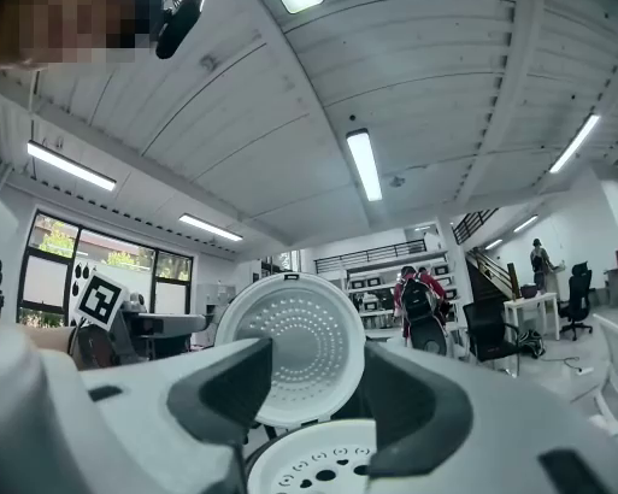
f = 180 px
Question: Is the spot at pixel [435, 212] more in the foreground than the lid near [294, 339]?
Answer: nope

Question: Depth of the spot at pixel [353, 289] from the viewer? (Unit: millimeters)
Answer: about 3133 millimeters

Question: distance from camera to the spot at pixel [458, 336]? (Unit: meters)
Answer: about 2.385 meters

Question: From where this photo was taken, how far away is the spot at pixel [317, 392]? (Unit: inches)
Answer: about 10.4 inches

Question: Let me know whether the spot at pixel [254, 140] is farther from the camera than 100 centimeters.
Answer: yep

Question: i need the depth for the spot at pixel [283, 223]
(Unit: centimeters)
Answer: about 357.6 centimeters

